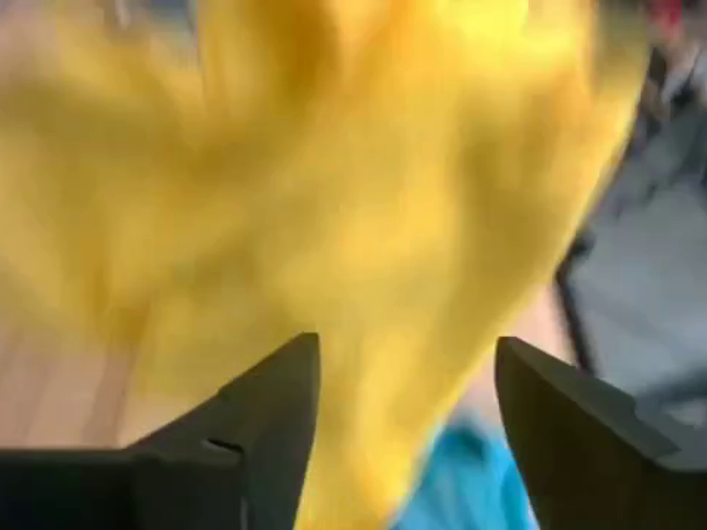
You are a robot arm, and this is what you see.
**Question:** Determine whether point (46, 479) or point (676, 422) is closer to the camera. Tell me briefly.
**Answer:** Going with point (46, 479).

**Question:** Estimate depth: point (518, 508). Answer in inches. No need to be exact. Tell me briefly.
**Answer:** About 14 inches from the camera.

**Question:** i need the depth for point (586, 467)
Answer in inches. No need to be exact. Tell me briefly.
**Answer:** About 3 inches from the camera.

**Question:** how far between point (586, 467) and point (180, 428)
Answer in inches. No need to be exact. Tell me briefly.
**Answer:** Straight line: 2 inches.

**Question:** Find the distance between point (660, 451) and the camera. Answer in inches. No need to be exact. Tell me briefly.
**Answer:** 2 inches, roughly.

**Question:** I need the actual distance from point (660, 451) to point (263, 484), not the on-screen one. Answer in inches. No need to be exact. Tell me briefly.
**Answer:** 2 inches or so.

